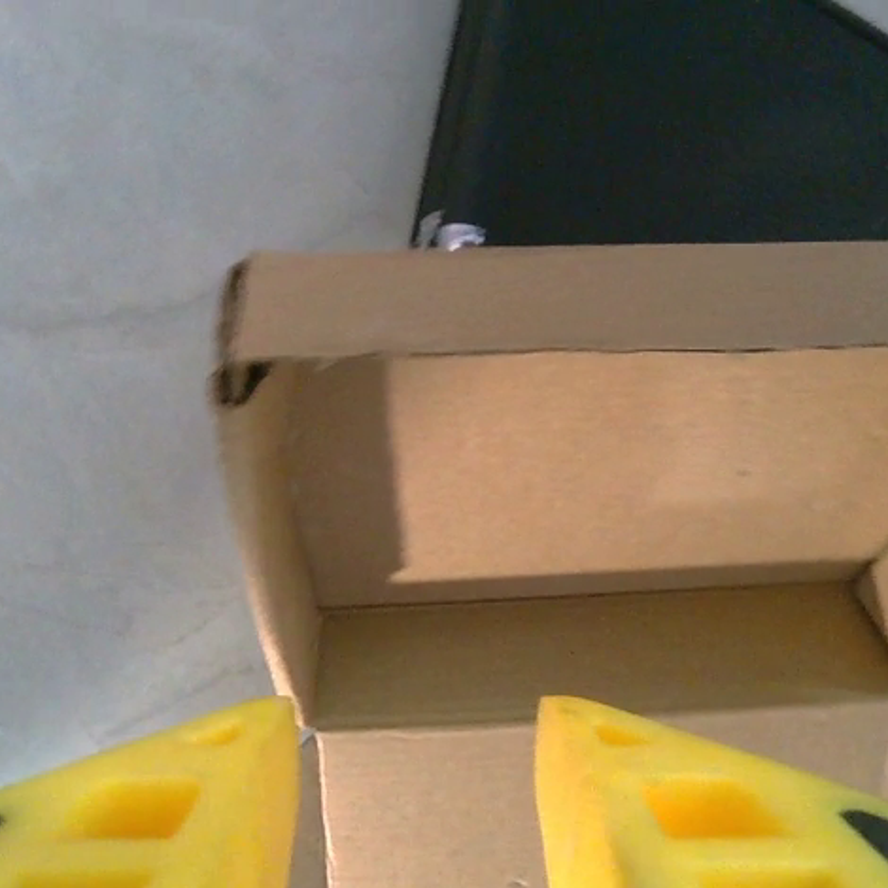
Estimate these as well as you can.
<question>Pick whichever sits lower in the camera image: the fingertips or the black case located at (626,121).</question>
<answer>The fingertips</answer>
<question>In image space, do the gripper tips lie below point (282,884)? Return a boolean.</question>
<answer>False</answer>
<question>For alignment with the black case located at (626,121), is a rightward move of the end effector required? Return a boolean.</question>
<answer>True</answer>
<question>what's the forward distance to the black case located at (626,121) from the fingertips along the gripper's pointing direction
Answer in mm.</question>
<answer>318 mm</answer>
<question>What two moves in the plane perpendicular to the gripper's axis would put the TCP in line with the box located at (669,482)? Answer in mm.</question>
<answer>Right: 72 mm, then down: 26 mm</answer>
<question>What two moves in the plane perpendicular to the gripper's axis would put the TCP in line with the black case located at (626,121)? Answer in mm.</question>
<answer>Right: 102 mm, then up: 61 mm</answer>
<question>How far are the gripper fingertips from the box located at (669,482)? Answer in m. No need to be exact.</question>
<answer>0.14 m</answer>
